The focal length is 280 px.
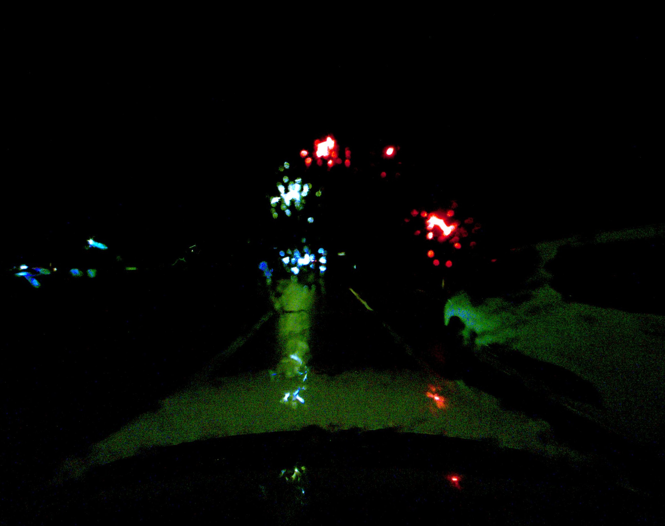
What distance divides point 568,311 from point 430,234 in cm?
2377

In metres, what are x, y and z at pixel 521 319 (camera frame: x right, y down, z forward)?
(1.92, 0.56, 2.93)

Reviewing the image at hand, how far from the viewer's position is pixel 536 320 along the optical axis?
2.71 metres

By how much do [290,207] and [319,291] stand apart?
1941 centimetres

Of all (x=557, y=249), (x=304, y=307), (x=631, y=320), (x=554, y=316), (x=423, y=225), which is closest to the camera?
(x=631, y=320)

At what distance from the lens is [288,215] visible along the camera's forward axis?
31.5m

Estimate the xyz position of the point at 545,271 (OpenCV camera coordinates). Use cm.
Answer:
(202, 7, 274)

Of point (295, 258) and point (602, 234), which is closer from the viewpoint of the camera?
point (602, 234)

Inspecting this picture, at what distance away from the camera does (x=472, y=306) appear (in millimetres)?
3922

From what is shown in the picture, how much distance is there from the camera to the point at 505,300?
126 inches

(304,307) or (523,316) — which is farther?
(304,307)

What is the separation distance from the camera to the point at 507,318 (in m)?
3.15

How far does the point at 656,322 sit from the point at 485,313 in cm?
176

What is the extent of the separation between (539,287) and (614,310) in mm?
716

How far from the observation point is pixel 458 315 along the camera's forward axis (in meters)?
4.29

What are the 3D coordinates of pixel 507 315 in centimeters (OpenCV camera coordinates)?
(191, 56, 314)

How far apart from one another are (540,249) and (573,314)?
0.74m

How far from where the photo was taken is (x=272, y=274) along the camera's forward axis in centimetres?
2392

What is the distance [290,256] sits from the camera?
1253 inches

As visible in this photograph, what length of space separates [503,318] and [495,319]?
0.46 ft

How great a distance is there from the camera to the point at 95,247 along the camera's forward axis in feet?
121

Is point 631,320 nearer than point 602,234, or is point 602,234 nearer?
point 631,320

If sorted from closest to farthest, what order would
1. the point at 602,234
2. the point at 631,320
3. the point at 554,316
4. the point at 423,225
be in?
the point at 631,320, the point at 602,234, the point at 554,316, the point at 423,225
